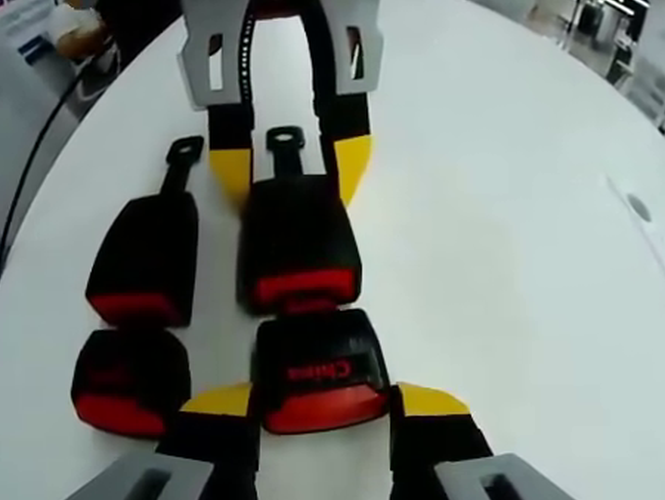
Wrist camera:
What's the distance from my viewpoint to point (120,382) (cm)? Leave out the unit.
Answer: 9.4
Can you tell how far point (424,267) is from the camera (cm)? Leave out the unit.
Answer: 17.2
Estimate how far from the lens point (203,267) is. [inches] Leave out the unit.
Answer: 6.4
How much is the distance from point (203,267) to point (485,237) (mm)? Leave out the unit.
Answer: 174
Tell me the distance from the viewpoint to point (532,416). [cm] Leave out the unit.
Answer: 12.3
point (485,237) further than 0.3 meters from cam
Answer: No
